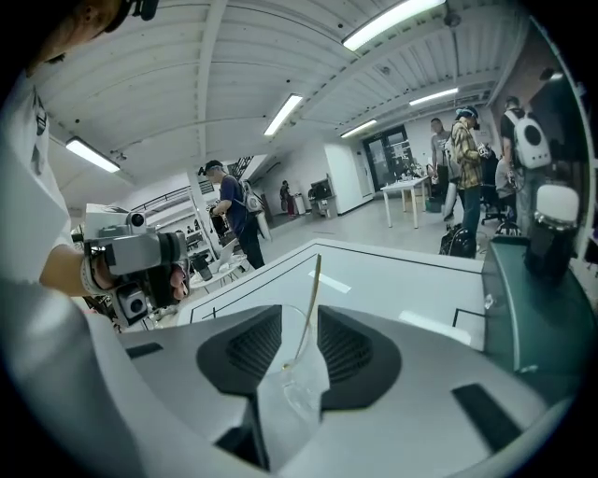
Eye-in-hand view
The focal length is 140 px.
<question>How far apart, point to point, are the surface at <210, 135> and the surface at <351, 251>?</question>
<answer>Estimated: 304.6 centimetres.</answer>
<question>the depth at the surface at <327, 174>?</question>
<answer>Looks like 352.8 centimetres.</answer>
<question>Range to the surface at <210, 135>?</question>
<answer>Maybe 197.8 centimetres.</answer>
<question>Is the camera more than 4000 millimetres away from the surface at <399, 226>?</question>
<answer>No.</answer>
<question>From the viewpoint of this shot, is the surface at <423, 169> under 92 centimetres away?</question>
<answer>No.</answer>
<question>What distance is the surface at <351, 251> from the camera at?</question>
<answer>About 41.5 centimetres from the camera.</answer>
